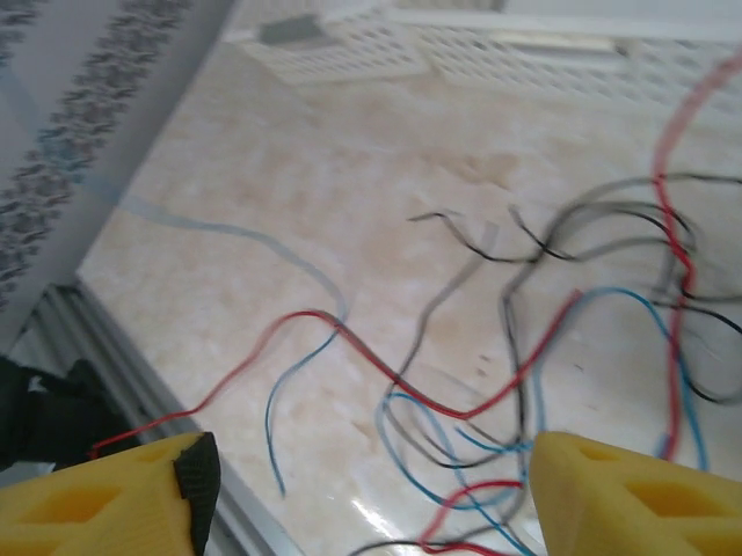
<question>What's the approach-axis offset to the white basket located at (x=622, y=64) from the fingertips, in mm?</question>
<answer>Around 178 millimeters to go.</answer>
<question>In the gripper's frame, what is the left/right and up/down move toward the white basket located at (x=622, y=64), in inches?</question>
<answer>It's 4.9 inches to the right and 2.9 inches up in the gripper's frame.</answer>
